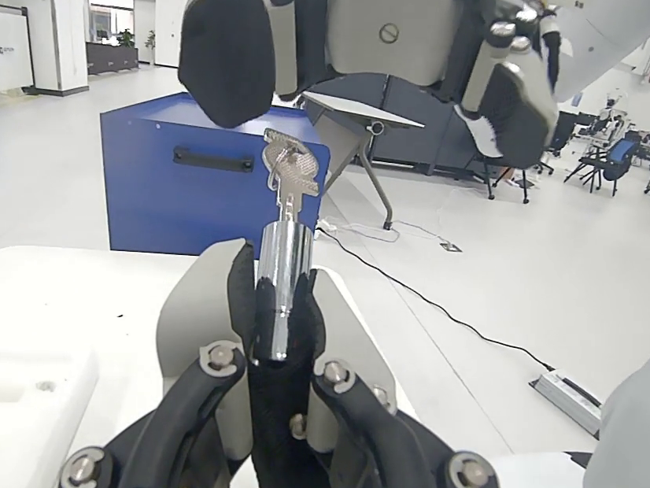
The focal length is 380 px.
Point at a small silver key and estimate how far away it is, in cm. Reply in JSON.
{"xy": [292, 165], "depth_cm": 14.6}
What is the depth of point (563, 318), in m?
1.966
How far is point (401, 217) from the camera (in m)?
2.999
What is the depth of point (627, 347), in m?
1.817
